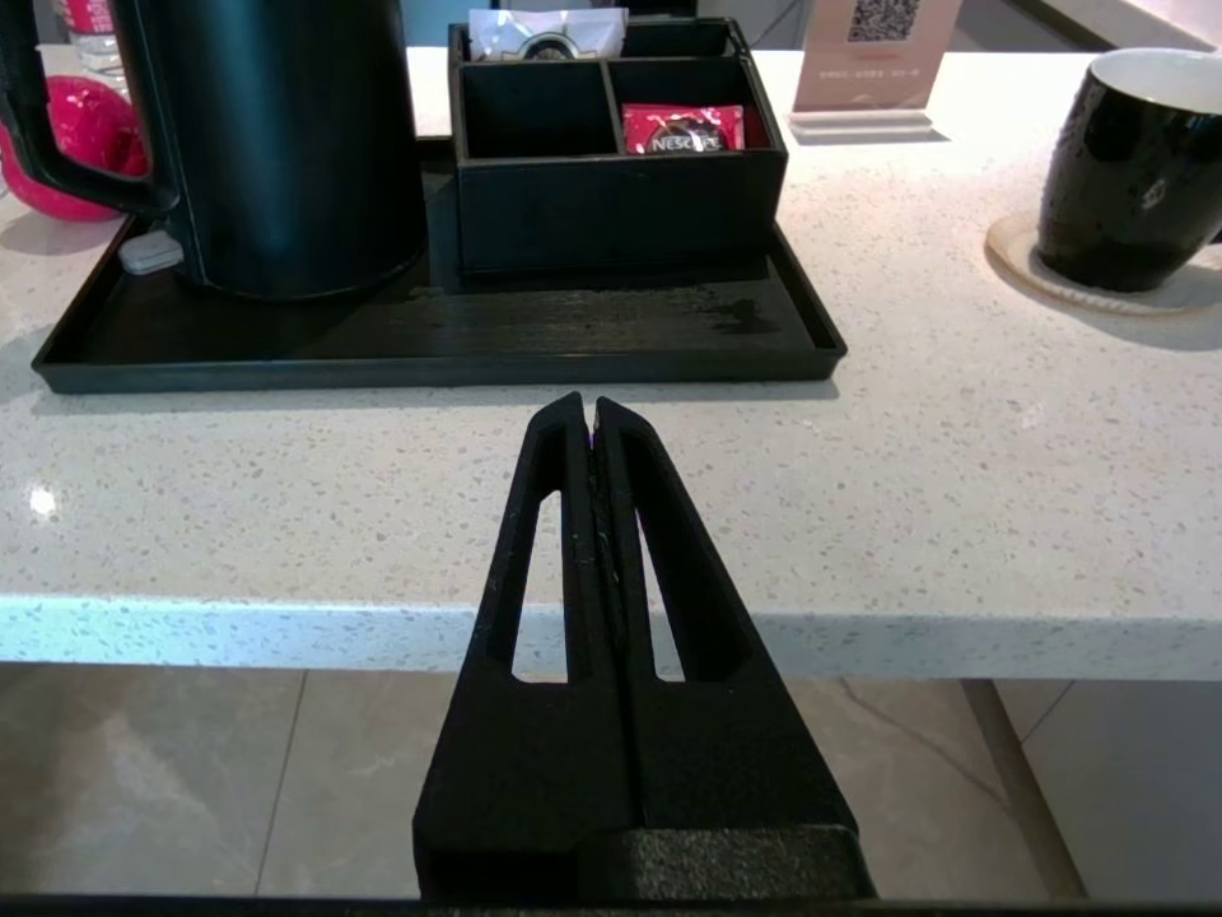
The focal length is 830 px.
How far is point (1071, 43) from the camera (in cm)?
92.8
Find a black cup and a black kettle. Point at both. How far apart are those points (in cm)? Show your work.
Black cup: pixel (1152, 167), depth: about 38.1 cm
Black kettle: pixel (274, 140), depth: about 36.2 cm
Gap across the image: about 40.5 cm
Depth gap = 38.1 - 36.2 = 1.9 cm
Straight-line distance = sqrt(gap across the image^2 + depth gap^2) = sqrt(40.5^2 + 1.9^2) = 40.5 cm
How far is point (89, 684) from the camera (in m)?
1.225
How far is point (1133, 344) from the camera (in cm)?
39.7
